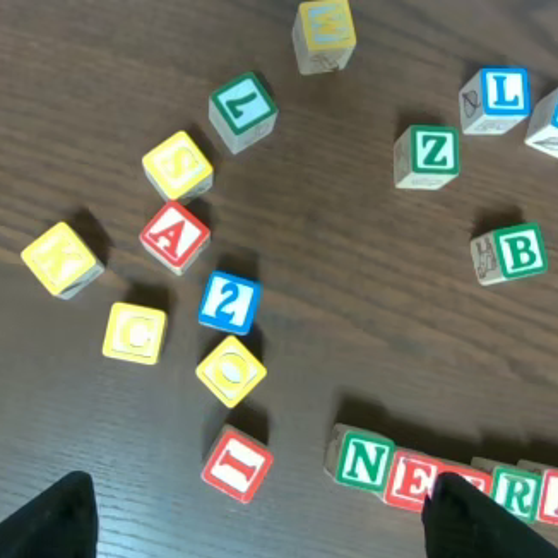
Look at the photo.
Should a hand pushing the yellowish block near (65, 266) toward the gripper rest on its left side, camera's view? Answer in JSON.
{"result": "yes"}

Switching this landscape shot to portrait by rotating it 90 degrees to the left, is the yellow-faced block near (231, 373) above or below the yellowish block near (65, 266)? Answer in JSON.
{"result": "above"}

For a loop over y counting down from height-1 in top-left-origin pixel coordinates, which is reached first, the yellowish block near (65, 266) or the yellow-faced block near (231, 373)? Answer in JSON.
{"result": "the yellow-faced block"}

Which of the yellow-faced block near (231, 373) or the yellowish block near (65, 266) sits with a smaller gap to the image's lower border? Answer in JSON.
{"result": "the yellow-faced block"}

